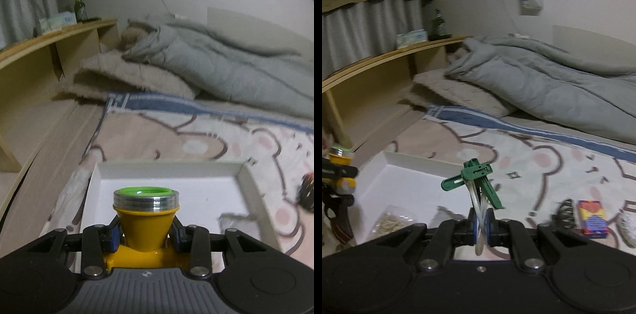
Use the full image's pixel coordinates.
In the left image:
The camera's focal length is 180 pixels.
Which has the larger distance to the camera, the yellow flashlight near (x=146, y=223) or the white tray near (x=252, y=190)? the white tray
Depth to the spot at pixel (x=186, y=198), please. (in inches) about 13.5in
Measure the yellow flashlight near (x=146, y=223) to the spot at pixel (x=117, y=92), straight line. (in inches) about 21.8in
